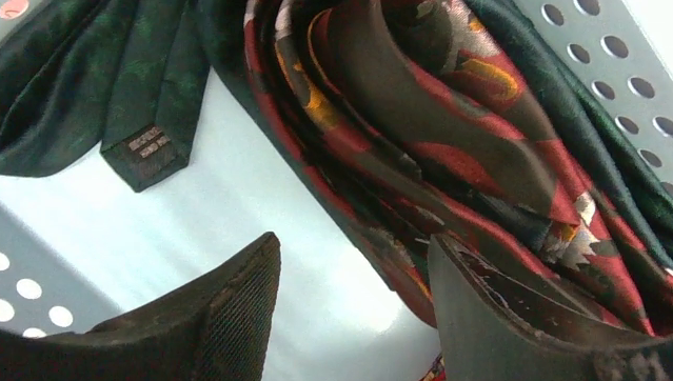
What's the camera depth reading for the spot at (574, 286), in mm? 149 millimetres
Find the depth of the spot at (488, 124). Use mm. 122 millimetres
Distance of the spot at (252, 215) from the lens, in mm? 193 millimetres
Quick one: depth of the spot at (330, 368), in mm? 209 millimetres
Is the gap between the camera and the spot at (41, 186) smaller than 86 millimetres? no
